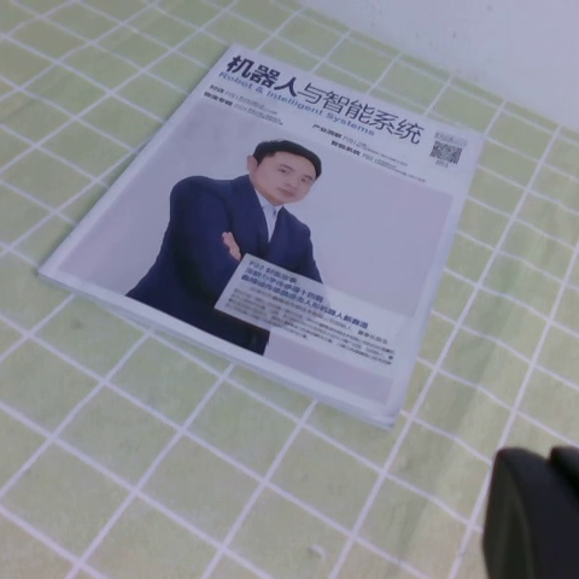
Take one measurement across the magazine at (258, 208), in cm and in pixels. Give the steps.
True size ≈ 21.2 cm
Endpoints: (136, 158), (437, 283)
Size in pixels = √((437 − 136)² + (283 − 158)²) = 326 px
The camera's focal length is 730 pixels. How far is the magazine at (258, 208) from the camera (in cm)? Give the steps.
Depth = focal length × true size / size in pixels = 730 × 21.2 / 326 = 47.5 cm
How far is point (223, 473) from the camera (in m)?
0.359
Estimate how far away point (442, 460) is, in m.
0.385
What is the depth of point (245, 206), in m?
0.476
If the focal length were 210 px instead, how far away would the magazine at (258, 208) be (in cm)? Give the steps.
Depth = focal length × true size / size in pixels = 210 × 21.2 / 326 = 13.7 cm
